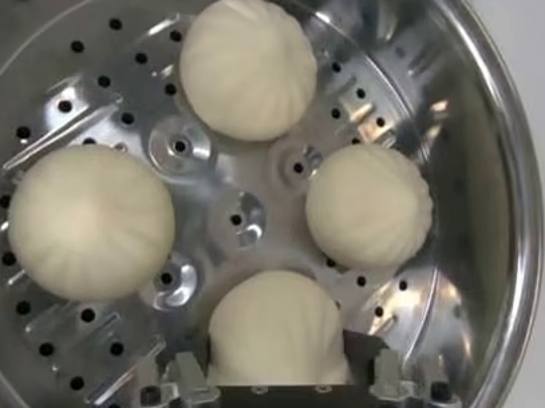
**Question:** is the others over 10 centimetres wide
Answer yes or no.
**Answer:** no

